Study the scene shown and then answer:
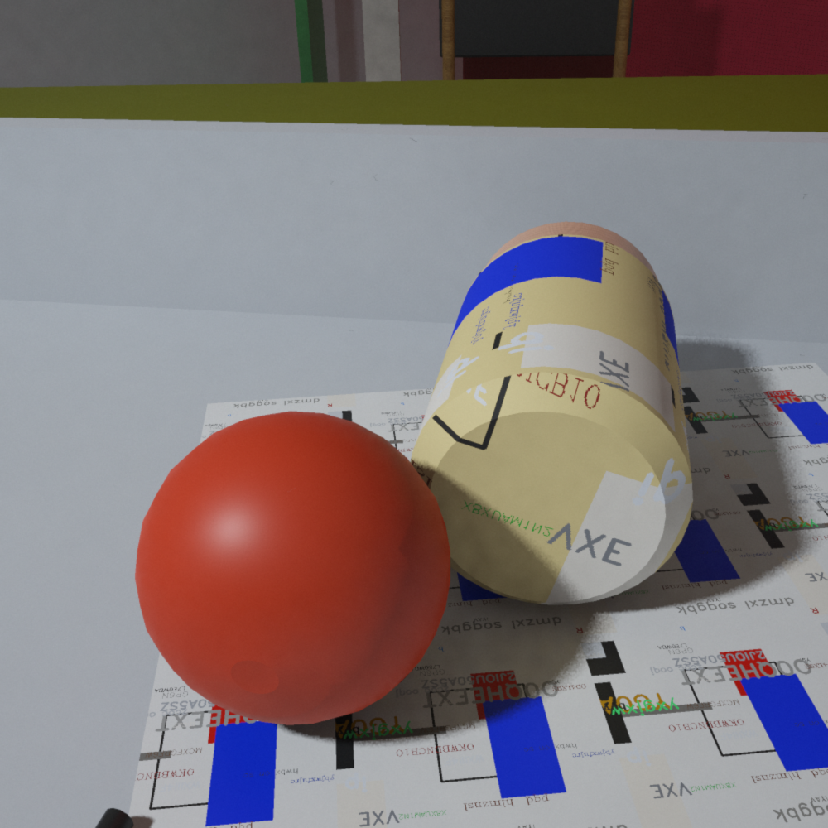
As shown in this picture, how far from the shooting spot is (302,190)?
0.356 metres

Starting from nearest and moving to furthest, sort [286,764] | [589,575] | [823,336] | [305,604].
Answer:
[305,604], [286,764], [589,575], [823,336]

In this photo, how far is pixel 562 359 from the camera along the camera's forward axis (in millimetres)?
206

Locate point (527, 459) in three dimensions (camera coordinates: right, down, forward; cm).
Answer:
(2.4, 1.0, 20.6)

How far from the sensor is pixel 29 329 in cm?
37.8

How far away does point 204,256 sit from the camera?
0.377 meters

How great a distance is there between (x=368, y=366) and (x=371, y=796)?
18.0cm

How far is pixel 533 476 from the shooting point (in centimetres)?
20.8

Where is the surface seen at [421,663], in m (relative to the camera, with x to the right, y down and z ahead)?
(0.002, 0.056, 0.218)

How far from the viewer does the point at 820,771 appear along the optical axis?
0.190m

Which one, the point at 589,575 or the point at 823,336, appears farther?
the point at 823,336

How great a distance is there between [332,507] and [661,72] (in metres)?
3.558

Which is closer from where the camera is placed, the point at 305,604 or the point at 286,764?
the point at 305,604

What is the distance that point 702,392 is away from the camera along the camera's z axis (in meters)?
0.321

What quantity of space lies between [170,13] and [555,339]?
3.186 meters

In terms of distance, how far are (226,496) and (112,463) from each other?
5.24 inches

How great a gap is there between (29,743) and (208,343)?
188 millimetres

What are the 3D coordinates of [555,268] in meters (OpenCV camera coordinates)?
(0.037, -0.038, 0.250)

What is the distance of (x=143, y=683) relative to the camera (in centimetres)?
21.5

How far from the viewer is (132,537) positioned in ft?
0.857

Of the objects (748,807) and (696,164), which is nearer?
(748,807)

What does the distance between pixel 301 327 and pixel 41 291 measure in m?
0.115

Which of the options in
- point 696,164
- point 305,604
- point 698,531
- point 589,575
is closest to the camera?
point 305,604
